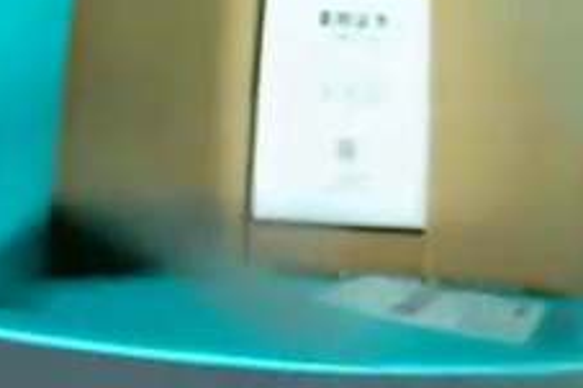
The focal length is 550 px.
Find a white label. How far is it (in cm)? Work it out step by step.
Position in the image: (340, 96)
Opposite edges: (255, 99), (430, 106)
Apparent size = sqrt((430 - 255)**2 + (106 - 99)**2) = 175 px
True size ~ 11.4 cm
Distance = focal length * true size / apparent size = 550 * 11.4 / 175 = 35.8 cm
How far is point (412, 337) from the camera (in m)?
0.225
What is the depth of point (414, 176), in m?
0.349
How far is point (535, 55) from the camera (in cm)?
34.4
